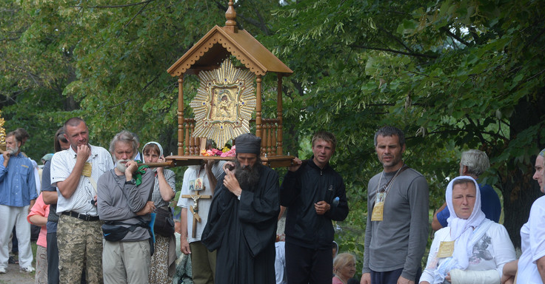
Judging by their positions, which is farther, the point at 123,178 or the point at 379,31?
the point at 379,31

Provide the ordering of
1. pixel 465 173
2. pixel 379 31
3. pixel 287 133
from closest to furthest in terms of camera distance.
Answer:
pixel 465 173, pixel 379 31, pixel 287 133

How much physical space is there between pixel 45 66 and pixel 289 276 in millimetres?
29271

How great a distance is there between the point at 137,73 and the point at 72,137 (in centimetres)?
1243

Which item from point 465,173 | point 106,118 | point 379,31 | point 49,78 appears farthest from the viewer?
point 49,78

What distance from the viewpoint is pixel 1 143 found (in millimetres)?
29973

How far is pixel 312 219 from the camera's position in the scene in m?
13.7

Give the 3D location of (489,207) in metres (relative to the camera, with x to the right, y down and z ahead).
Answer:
(1.83, 0.55, 11.97)

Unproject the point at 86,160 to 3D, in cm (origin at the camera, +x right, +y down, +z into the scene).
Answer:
(-191, 19, 1448)

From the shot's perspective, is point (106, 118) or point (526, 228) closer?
point (526, 228)

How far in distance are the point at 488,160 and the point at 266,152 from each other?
8.29 feet

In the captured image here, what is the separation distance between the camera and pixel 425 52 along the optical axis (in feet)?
58.8

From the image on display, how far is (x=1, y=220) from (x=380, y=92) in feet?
32.7

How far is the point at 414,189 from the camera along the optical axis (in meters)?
11.4

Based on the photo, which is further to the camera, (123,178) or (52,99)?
(52,99)

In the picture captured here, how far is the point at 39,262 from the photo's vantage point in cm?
1680

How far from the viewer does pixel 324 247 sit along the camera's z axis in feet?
45.2

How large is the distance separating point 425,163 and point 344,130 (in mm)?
4361

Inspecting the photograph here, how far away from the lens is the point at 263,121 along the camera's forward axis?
14390 millimetres

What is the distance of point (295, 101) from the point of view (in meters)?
19.4

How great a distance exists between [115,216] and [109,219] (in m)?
0.07

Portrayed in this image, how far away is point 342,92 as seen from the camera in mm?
17387

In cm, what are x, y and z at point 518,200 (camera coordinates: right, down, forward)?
(282, 67, 1623)
